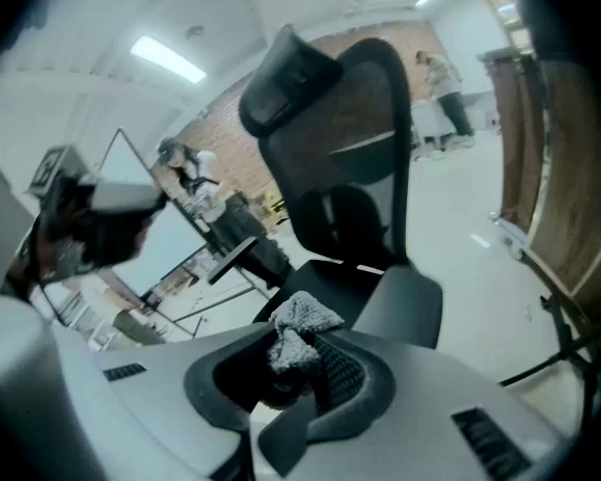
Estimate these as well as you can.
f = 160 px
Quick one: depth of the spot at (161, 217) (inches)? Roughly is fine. roughly 29 inches
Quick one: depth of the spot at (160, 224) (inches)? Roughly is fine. roughly 30 inches
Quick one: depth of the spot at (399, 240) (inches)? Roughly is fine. roughly 14 inches
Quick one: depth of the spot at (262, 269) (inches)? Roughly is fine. roughly 25 inches
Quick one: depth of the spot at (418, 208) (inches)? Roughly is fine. roughly 50 inches
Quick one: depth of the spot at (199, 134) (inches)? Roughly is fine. roughly 81 inches
